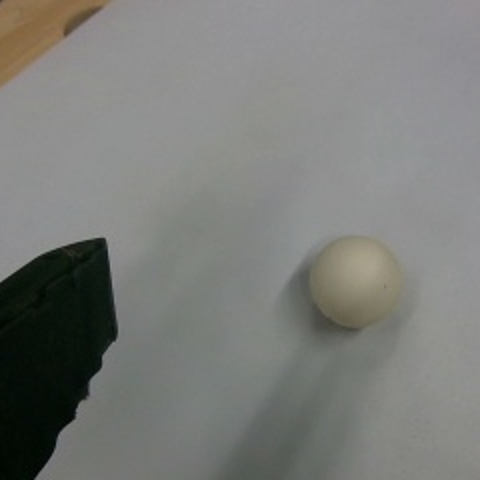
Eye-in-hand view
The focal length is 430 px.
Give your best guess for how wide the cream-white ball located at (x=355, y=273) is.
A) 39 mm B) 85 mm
A
